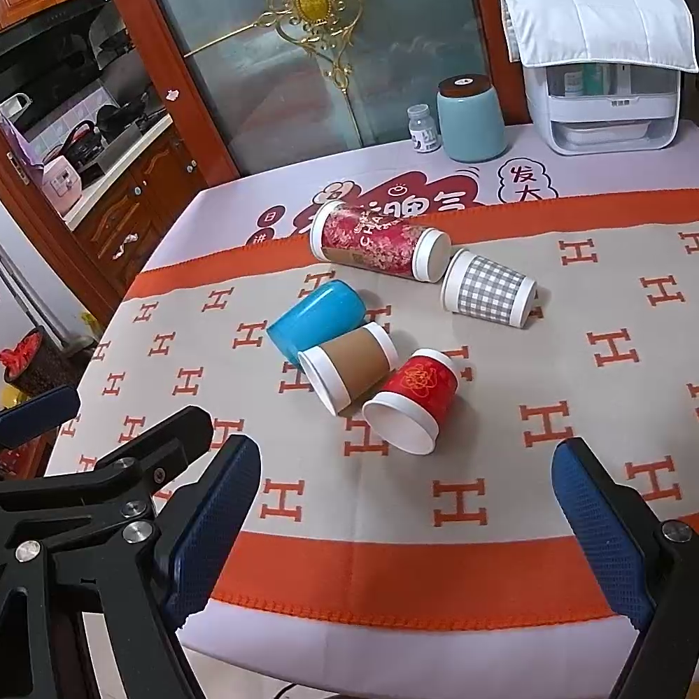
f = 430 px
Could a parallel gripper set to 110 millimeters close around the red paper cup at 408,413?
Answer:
yes
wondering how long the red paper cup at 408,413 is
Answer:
~95 millimeters
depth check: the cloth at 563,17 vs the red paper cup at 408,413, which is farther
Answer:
the cloth
